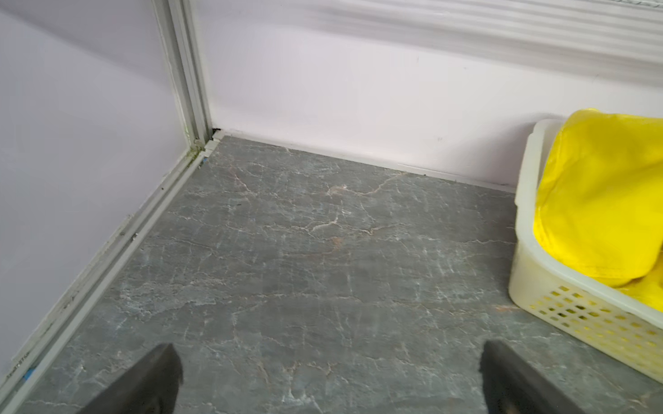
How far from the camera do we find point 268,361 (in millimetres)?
284

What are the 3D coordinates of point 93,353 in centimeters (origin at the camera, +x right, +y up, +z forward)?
(-21.4, -12.2, 27.1)

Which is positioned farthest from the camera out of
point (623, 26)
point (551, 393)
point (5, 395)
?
point (623, 26)

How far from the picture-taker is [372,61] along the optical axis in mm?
403

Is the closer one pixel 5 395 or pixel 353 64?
pixel 5 395

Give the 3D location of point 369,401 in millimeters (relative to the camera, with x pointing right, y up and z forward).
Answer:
(32, -156, 272)

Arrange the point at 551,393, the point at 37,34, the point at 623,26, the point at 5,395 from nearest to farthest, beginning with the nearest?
the point at 551,393, the point at 37,34, the point at 5,395, the point at 623,26

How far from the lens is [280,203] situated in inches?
16.16

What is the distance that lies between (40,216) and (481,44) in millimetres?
522

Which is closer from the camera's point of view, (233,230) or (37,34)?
(37,34)

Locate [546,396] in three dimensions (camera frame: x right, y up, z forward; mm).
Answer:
(50, -41, 75)

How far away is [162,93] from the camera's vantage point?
40.4 centimetres

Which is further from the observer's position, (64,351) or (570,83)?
(570,83)

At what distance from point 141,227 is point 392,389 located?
32.7 cm

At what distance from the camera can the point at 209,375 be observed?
0.27m

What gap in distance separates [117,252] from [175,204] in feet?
0.27

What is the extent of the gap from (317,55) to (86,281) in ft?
1.22

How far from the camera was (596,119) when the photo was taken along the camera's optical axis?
0.34 metres

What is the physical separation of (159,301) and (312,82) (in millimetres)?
324

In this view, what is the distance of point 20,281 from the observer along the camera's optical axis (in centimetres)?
28.0

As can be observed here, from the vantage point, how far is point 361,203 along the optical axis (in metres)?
0.42

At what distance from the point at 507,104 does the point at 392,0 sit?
20.9cm

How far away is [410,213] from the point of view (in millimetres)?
422
